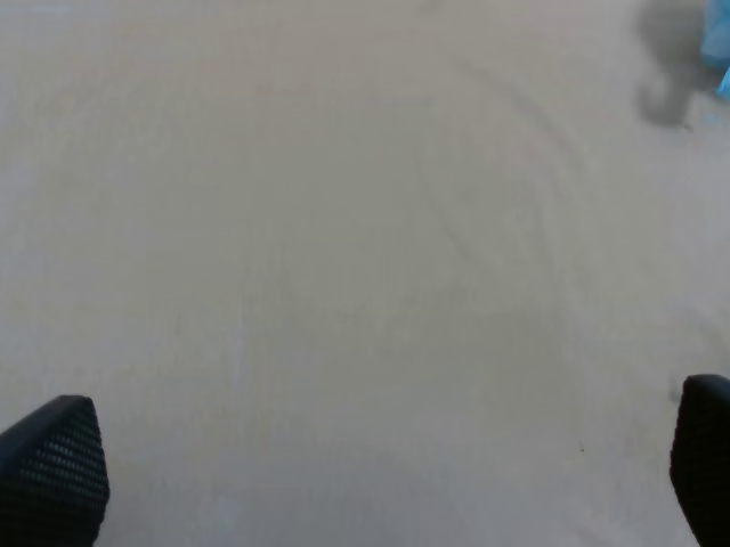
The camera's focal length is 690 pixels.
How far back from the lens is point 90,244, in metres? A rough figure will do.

Depth: 0.42 metres.

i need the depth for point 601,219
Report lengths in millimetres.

It's 452 millimetres away.

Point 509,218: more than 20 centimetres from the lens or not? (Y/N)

Y

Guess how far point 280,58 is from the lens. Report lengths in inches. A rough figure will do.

20 inches, roughly.

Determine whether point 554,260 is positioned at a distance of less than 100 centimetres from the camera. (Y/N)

Y

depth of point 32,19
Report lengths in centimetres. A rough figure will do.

Looks like 53 centimetres.

